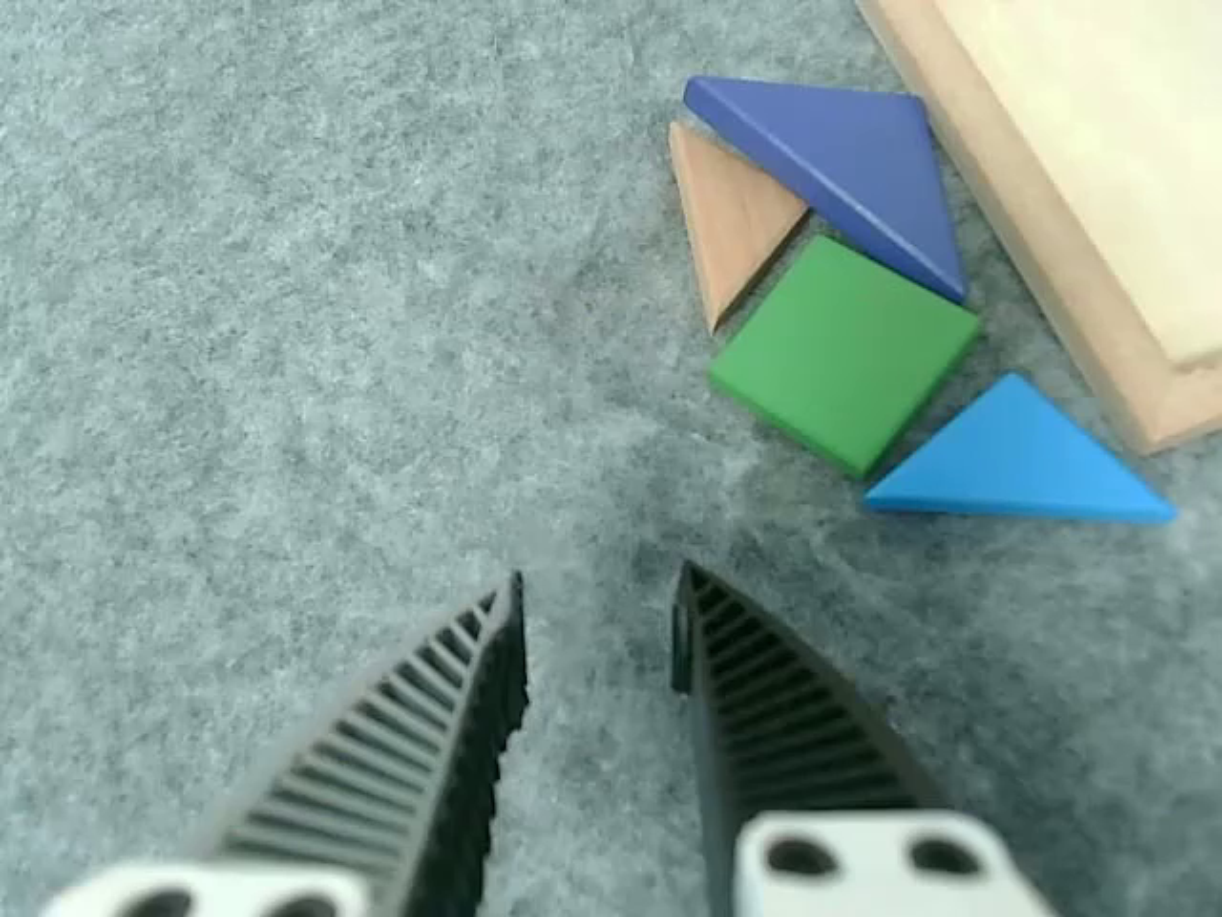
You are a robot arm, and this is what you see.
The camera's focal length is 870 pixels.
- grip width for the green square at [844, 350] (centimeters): 3.3
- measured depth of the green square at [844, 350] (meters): 0.149
